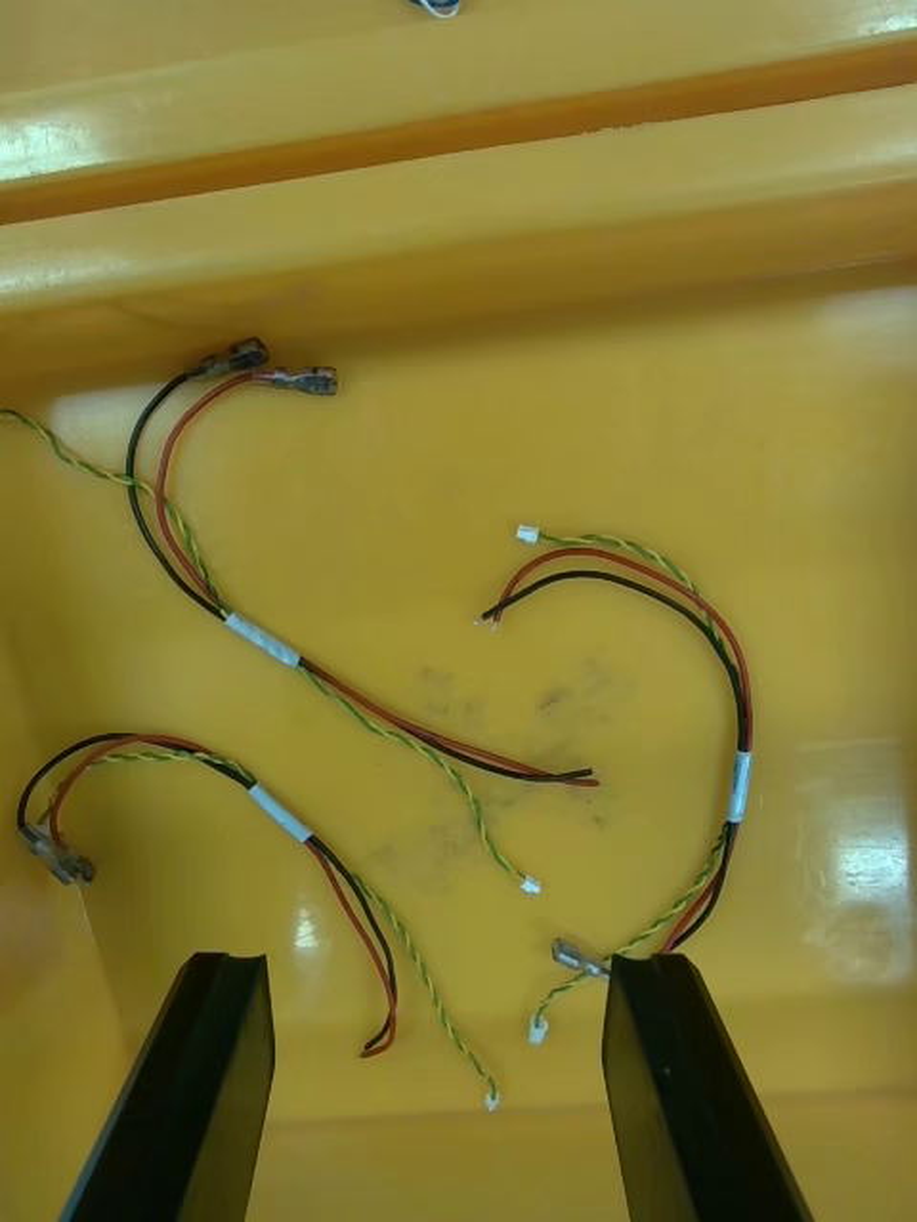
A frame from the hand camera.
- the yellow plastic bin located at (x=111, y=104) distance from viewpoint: 130 millimeters
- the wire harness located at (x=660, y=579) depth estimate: 212 millimeters
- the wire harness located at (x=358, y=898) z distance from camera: 242 millimeters
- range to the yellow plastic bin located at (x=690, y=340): 195 millimeters
